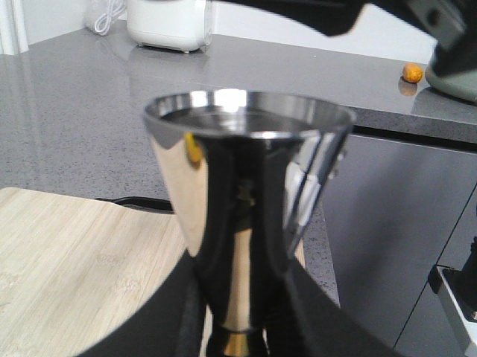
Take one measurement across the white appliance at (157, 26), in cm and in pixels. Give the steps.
Physical size ≈ 21.5 cm
Edges: (127, 26), (212, 26)
Size in the image = 212 - 127 = 85 px
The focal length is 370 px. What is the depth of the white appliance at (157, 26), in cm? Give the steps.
Depth = focal length × physical size / size in the image = 370 × 21.5 / 85 = 93.6 cm
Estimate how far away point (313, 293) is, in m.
0.081
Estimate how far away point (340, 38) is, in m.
1.233
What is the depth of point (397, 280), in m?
0.947
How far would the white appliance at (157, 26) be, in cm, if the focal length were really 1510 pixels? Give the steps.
Depth = focal length × physical size / size in the image = 1510 × 21.5 / 85 = 381.9 cm
